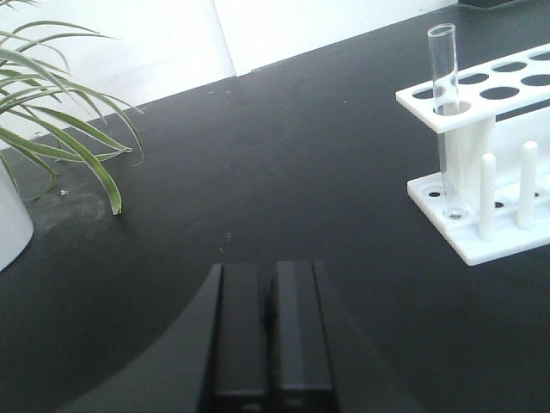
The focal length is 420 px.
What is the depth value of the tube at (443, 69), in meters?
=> 0.272
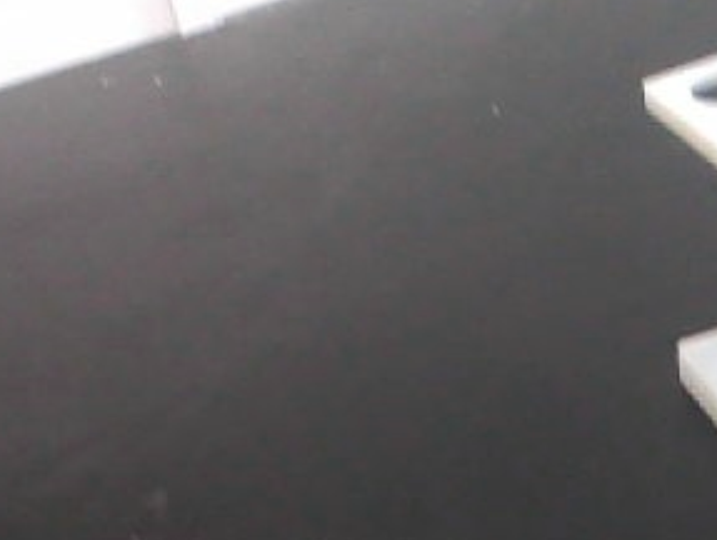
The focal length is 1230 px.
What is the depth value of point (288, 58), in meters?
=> 0.728
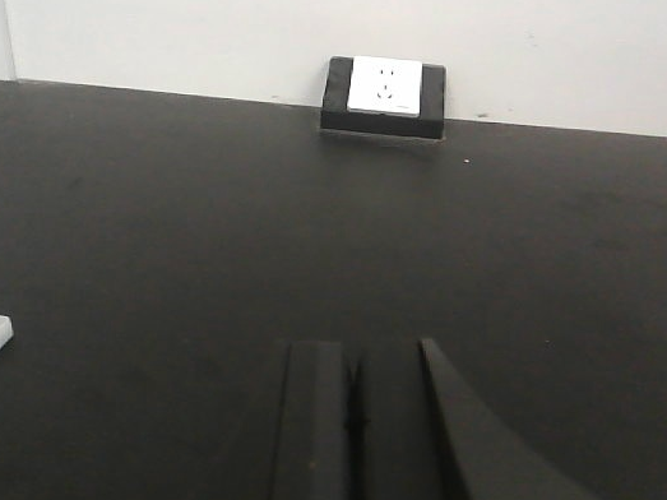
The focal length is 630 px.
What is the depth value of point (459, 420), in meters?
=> 0.089
